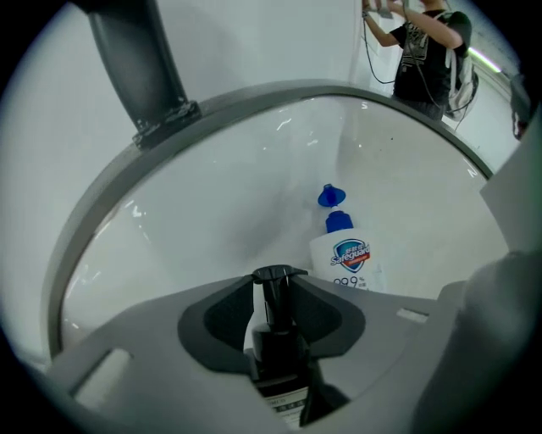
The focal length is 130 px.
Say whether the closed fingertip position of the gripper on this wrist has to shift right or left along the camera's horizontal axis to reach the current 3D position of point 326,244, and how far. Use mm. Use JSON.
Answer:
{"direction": "right", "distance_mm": 45}

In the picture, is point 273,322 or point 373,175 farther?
point 373,175

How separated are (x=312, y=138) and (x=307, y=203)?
0.08 metres

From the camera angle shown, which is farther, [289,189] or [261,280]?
[289,189]

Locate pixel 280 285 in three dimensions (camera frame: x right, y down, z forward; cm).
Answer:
(0.7, 5.5, 9.4)

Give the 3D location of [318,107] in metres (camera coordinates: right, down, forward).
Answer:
(0.054, -0.126, 0.116)

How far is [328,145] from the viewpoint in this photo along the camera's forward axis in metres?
0.14

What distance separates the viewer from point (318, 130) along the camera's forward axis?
0.425 ft

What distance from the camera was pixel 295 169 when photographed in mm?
130

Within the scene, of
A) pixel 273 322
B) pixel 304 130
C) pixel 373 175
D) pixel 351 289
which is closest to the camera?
pixel 351 289

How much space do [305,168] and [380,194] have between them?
0.407 ft

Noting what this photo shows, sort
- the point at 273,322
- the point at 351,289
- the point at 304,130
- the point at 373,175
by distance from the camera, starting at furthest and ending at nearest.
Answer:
the point at 373,175 > the point at 304,130 > the point at 273,322 > the point at 351,289

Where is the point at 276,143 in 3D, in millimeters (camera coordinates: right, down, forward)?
(4, -68, 111)

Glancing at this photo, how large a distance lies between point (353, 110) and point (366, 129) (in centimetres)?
3.1

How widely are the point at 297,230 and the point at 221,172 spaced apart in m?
0.10

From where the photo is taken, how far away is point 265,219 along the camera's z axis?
0.413 feet

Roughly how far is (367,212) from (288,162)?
0.13m

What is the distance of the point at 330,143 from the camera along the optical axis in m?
0.15

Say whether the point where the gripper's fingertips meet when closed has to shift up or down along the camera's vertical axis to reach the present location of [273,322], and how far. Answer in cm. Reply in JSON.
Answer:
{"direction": "down", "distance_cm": 3.4}

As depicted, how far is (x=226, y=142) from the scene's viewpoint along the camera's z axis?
0.09 meters

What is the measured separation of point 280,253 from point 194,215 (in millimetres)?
94

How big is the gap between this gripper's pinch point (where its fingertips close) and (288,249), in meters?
0.04

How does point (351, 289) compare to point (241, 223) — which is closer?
point (351, 289)

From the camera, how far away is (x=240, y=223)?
115mm

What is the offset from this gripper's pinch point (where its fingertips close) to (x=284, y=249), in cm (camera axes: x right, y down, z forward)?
(0.6, -1.6, 2.9)

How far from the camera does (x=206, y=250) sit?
0.10 metres

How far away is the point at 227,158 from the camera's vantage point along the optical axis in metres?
0.09
